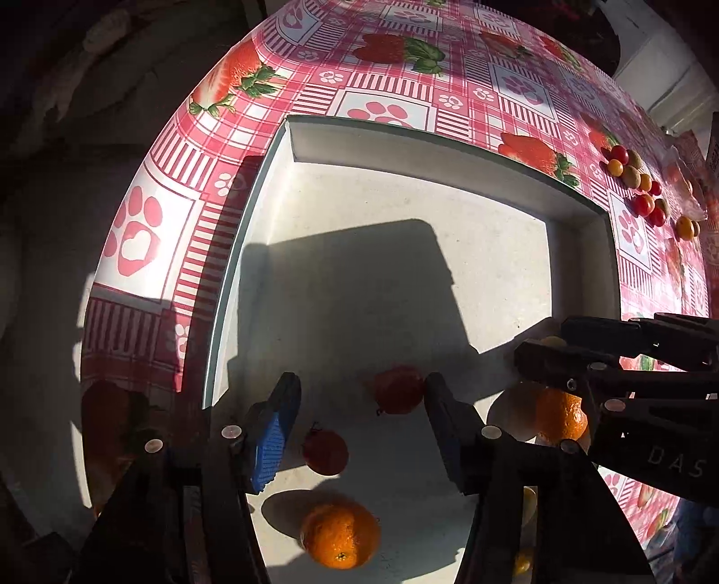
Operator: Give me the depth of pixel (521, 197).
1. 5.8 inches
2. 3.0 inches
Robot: 1. 5.8 inches
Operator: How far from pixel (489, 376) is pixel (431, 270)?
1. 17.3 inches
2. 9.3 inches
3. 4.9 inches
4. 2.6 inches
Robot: 4. 2.6 inches
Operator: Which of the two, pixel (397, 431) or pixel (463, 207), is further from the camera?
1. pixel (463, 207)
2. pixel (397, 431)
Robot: 1. pixel (463, 207)
